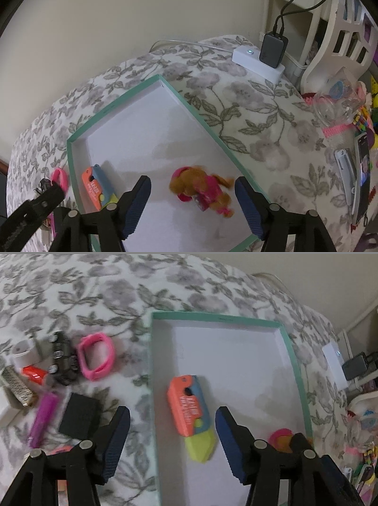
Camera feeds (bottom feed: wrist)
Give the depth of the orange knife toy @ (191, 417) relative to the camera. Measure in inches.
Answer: It's roughly 7.4 inches from the lens.
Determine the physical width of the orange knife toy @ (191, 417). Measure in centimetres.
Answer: Somewhere near 4.1 centimetres.
